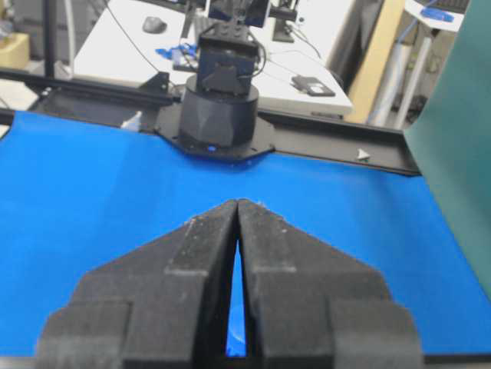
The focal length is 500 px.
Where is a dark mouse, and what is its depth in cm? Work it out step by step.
Pixel: (155, 24)
Opposite edges: (142, 23), (167, 27)
Apparent span = sqrt((167 - 142)**2 + (27 - 23)**2) = 25 px
Real span ~ 7.0 cm
Distance = focal length * real span / apparent span = 500 * 7.0 / 25 = 140.0 cm
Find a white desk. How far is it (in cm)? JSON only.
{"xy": [137, 46], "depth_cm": 127.0}
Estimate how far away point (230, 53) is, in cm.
72.4
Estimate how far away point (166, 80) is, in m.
0.997
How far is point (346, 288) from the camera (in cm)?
8.0
